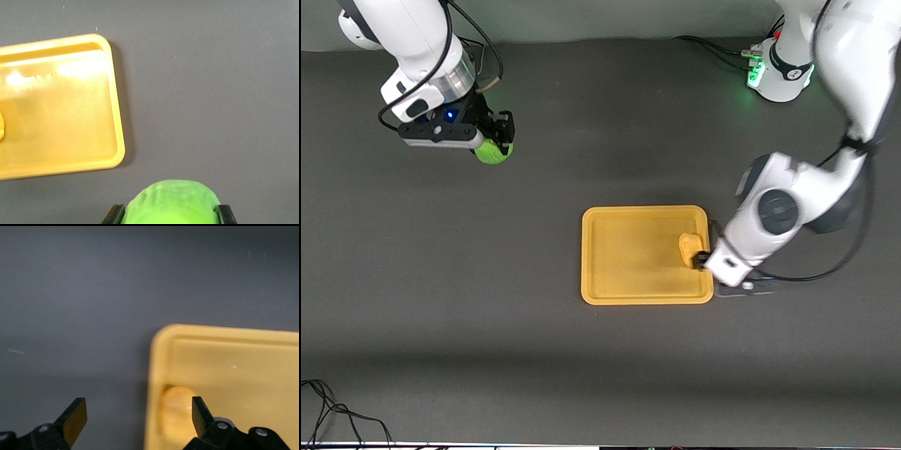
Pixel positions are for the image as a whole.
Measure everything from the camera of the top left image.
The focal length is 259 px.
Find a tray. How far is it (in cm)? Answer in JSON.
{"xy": [54, 135], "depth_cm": 55.0}
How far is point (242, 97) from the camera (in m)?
0.524
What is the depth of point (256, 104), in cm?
52.4
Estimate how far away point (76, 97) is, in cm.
54.0
